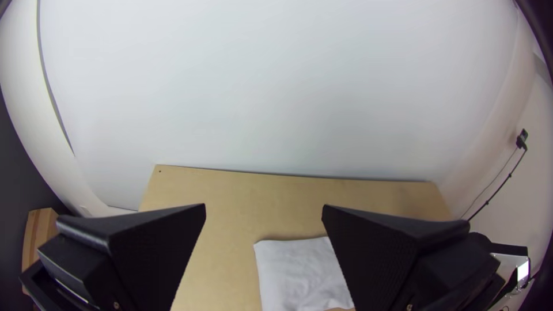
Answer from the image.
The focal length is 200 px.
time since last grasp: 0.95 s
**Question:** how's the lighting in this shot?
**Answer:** bright and fairly even

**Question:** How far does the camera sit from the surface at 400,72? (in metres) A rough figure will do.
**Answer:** 0.41 m

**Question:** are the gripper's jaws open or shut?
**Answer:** they're open, with a clear gap between them.

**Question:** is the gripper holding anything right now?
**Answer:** no, there's nothing between the two dark jaws that it's gripping.

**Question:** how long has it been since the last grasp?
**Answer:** it's been 0.95 s since the last grasp.

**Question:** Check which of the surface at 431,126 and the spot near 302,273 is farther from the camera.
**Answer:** the surface at 431,126

